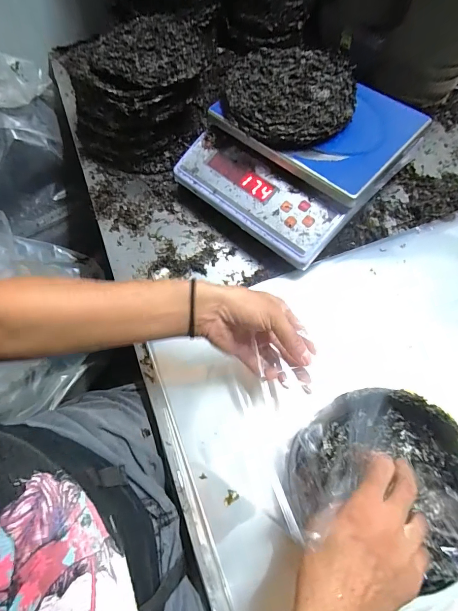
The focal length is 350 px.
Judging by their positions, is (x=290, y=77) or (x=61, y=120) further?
(x=61, y=120)

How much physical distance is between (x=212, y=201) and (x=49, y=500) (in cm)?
44.5

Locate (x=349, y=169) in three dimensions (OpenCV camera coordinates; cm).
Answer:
(16.9, -19.0, 48.3)

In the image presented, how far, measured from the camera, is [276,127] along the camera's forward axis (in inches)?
19.01

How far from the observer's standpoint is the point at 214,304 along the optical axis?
34.0 cm

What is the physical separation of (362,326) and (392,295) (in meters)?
0.065

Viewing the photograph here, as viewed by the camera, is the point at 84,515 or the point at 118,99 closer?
the point at 84,515

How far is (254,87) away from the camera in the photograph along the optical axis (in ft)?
1.727

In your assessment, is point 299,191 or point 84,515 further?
point 299,191

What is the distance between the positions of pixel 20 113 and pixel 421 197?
0.852 meters

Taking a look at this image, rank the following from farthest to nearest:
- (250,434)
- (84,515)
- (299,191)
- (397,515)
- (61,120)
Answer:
(61,120) → (299,191) → (250,434) → (397,515) → (84,515)

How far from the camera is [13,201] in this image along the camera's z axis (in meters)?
0.846

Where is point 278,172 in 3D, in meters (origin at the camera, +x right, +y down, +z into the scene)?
(0.075, -0.198, 0.517)

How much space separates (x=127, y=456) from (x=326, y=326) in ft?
1.054

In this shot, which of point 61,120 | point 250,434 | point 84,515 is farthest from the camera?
point 61,120

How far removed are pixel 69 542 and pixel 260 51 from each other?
0.670m

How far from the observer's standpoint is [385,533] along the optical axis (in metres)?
0.279

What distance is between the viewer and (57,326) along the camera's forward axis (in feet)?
1.064

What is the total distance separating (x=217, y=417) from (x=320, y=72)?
0.539 metres

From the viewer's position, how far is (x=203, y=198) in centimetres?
56.0

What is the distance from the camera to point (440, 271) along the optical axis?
51.6cm

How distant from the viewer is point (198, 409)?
1.578 ft

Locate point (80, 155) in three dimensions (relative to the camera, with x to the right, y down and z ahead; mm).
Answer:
(-286, -287, 665)
